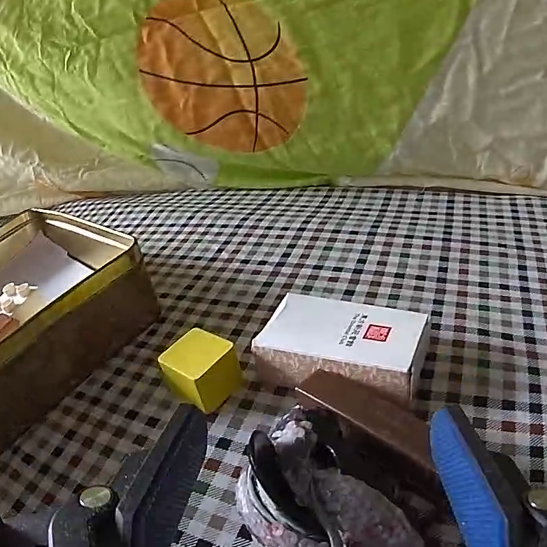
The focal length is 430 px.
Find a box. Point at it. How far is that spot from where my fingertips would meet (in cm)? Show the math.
Where the fingertips would meet: pixel (320, 418), depth ≈ 12.9 cm
Box: pixel (375, 347), depth ≈ 18.7 cm
Ahead = object depth - fingertip depth = 18.7 - 12.9 = 5.8 cm
Right of the fingertips ≈ 2.5 cm
Down from the fingertips ≈ -1.6 cm
Distance = √(ahead² + right² + down²) = √(5.8² + 2.5² + (-1.6)²) = 6.5 cm
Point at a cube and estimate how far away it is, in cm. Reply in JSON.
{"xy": [201, 368], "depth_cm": 19.0}
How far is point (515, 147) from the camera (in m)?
0.321
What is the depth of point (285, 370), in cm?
20.1
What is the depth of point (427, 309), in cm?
24.5
